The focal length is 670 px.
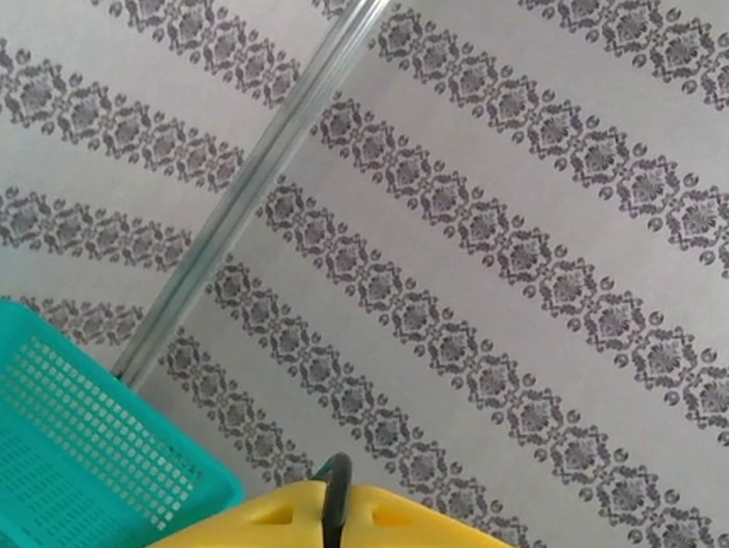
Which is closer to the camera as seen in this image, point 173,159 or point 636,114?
point 636,114

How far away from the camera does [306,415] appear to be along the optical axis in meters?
0.860

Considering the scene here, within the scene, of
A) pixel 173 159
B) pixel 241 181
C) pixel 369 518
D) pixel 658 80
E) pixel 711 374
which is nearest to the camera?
pixel 369 518

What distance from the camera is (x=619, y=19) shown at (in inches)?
29.05

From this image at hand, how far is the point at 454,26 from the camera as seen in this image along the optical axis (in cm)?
81.9

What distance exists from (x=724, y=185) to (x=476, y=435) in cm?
36.9

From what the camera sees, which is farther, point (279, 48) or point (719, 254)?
point (279, 48)

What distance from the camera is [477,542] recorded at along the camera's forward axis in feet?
0.246

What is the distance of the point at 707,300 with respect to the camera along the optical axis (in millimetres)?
681

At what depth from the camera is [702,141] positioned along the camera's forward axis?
694mm

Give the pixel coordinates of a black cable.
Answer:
(334, 477)

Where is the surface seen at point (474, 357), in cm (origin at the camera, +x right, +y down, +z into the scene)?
(12.6, 9.7, 77.7)

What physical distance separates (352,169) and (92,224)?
32.9 centimetres

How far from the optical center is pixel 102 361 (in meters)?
0.936

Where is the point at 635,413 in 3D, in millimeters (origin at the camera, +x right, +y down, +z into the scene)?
(279, 144, 700)

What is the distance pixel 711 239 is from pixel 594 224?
0.113m

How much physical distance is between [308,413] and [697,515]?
44.8cm

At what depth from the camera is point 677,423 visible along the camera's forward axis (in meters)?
0.683
